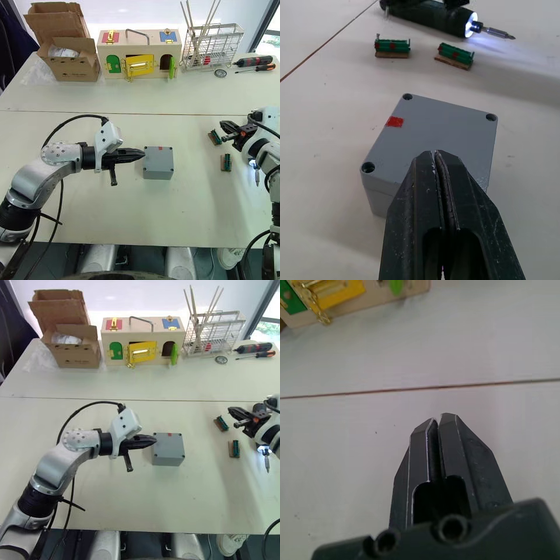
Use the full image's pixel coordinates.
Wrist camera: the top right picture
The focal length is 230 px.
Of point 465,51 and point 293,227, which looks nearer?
point 293,227

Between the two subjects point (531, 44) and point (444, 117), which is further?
point (531, 44)

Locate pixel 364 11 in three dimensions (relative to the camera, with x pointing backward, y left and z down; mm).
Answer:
(-387, 96, -220)

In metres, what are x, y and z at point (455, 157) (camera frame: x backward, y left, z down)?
(-0.083, -0.013, 0.006)

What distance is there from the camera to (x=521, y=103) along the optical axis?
0.859 feet

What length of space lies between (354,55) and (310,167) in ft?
0.57

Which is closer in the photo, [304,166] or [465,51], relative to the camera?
[304,166]

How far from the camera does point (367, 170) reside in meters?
0.13

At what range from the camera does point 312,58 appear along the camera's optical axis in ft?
0.95

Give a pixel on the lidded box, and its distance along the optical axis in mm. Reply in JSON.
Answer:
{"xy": [428, 145], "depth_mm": 143}

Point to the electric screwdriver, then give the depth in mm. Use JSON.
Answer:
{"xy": [441, 15], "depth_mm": 330}

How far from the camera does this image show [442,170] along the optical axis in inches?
3.02

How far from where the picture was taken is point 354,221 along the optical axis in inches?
6.34

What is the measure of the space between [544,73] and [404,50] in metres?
0.19

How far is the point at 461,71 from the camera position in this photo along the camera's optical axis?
293mm

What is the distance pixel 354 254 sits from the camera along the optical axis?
0.15 m

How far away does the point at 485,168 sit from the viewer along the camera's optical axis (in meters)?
0.13

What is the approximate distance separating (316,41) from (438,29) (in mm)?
179
